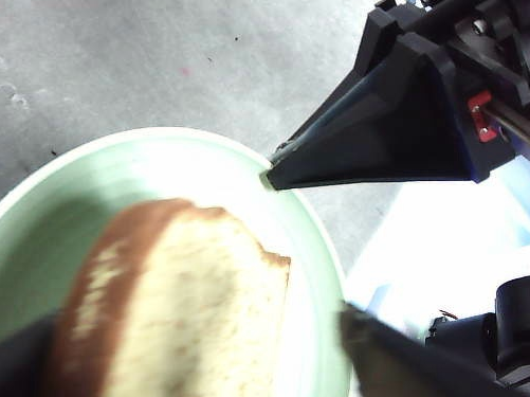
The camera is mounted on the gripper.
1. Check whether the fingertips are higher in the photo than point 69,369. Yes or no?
Yes
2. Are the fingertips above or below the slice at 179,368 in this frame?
Above
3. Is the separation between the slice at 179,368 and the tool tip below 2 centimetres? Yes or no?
No
